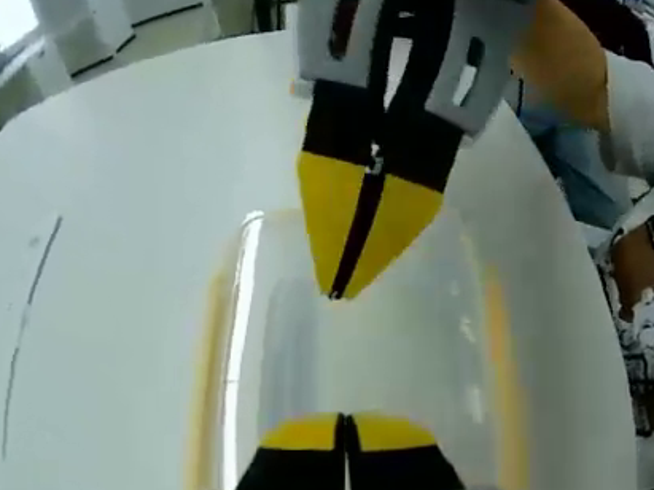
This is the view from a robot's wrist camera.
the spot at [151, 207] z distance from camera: 304 millimeters
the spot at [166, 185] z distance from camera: 320 millimeters
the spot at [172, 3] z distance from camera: 3292 millimeters
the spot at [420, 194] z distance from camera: 100 millimeters
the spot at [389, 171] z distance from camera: 98 millimeters
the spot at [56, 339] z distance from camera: 228 millimeters
